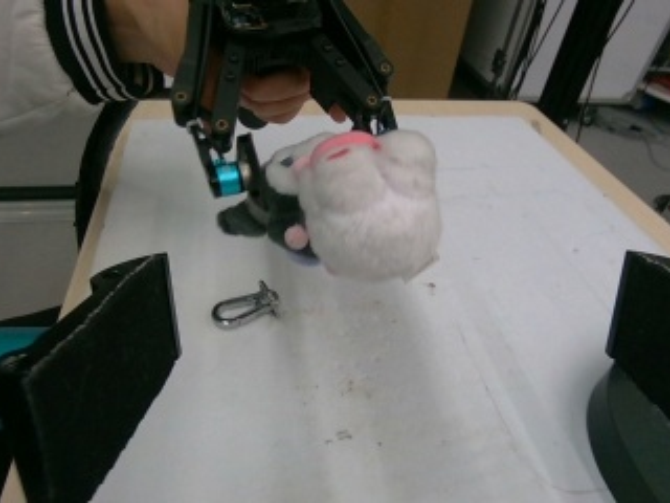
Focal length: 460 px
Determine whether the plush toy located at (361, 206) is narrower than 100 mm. Yes
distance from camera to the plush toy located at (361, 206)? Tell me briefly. Looking through the camera, the plush toy located at (361, 206) is about 148 mm away.
